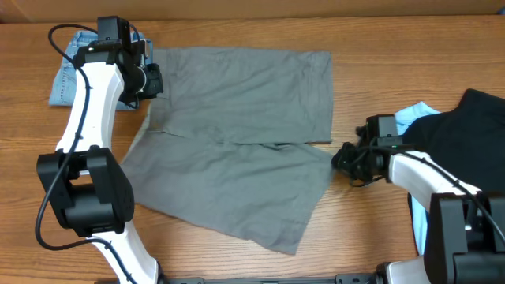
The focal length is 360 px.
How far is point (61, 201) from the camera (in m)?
0.483
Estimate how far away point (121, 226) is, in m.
0.523
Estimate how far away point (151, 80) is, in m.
0.775
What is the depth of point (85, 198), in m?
0.498
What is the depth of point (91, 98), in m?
0.532
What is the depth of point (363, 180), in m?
0.842
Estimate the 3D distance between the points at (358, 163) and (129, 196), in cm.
49.3
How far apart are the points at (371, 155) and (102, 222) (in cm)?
49.1
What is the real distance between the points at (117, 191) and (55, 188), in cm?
7.8
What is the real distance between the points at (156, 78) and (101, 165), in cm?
35.2
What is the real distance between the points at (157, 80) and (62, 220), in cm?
37.0
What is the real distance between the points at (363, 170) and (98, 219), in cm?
54.2
